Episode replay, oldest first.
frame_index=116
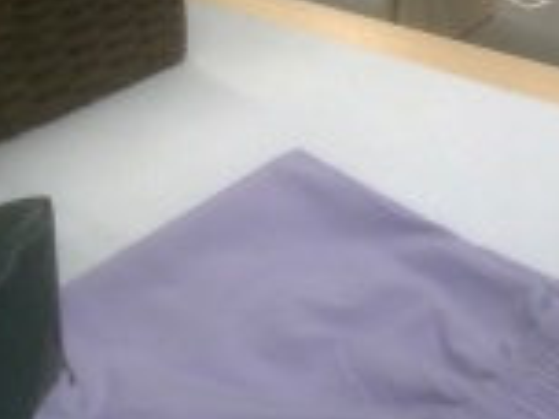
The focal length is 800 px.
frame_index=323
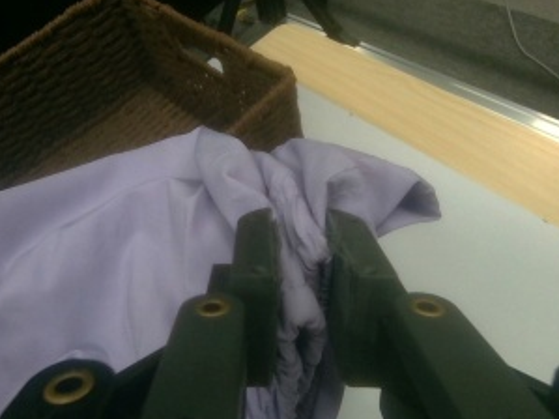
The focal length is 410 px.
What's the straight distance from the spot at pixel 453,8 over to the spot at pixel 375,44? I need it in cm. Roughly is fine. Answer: About 31 cm.
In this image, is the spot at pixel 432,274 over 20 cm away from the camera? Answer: yes
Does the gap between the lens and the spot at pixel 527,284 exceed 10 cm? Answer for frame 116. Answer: yes
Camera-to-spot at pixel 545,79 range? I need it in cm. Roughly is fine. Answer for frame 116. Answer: I'd estimate 55 cm.
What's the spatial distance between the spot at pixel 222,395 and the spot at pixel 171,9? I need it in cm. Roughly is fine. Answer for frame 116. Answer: Straight line: 30 cm.
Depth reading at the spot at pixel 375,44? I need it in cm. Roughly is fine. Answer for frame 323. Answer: It's 147 cm away.
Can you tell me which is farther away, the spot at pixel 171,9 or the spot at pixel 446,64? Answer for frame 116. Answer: the spot at pixel 446,64
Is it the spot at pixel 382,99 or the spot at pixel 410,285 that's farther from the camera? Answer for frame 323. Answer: The spot at pixel 382,99 is more distant.
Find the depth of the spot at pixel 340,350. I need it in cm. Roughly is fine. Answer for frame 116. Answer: Roughly 27 cm from the viewpoint.
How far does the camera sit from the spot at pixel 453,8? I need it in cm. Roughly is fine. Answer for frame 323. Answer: I'd say 148 cm.
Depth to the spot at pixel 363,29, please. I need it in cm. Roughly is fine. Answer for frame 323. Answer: Depth: 151 cm.
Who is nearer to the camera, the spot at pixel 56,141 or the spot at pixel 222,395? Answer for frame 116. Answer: The spot at pixel 222,395 is closest.
